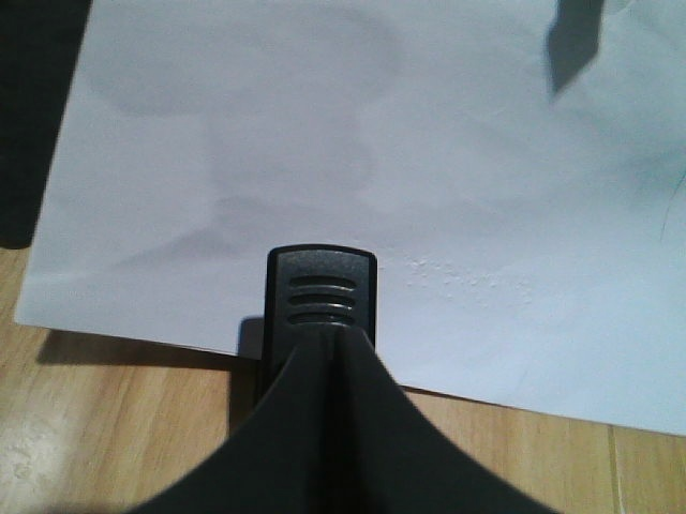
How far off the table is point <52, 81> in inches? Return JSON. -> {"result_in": 0.0}
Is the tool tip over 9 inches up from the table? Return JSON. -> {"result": false}
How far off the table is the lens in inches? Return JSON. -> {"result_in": 8.6}
